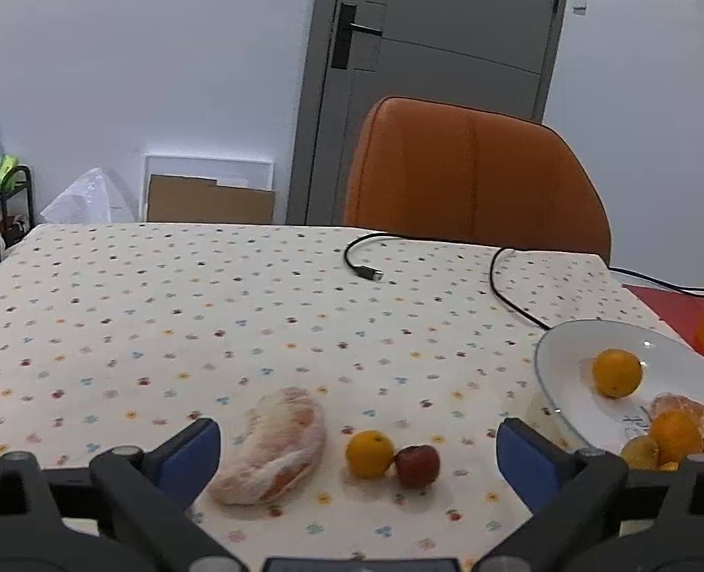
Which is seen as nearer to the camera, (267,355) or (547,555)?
(547,555)

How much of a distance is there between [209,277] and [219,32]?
137.7cm

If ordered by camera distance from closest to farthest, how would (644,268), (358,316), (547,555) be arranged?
1. (547,555)
2. (358,316)
3. (644,268)

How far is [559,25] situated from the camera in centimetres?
154.1

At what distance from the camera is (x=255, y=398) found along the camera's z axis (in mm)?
292

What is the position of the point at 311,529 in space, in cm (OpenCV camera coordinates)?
(-2.0, 11.4, 21.2)

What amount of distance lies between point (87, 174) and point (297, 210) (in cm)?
75.6

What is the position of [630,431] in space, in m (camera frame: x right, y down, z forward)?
(0.196, 0.101, 0.298)

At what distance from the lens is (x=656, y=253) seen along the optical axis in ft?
3.670

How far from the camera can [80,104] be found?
1.482m

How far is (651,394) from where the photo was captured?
0.339 meters

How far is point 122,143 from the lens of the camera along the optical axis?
1571 mm

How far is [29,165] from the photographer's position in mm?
1535

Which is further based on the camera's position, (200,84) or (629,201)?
(200,84)

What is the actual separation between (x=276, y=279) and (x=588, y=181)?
0.587 meters

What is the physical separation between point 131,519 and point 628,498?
0.092m

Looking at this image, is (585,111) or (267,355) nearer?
(267,355)

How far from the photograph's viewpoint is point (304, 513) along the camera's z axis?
0.220m

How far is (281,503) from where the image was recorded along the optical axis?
22.4 cm

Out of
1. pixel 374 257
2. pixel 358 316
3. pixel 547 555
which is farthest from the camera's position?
pixel 374 257

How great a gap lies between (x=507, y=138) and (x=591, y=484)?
749 millimetres

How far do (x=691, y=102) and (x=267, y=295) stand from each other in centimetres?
117.2

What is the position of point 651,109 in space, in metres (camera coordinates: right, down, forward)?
(0.818, -0.497, 1.123)
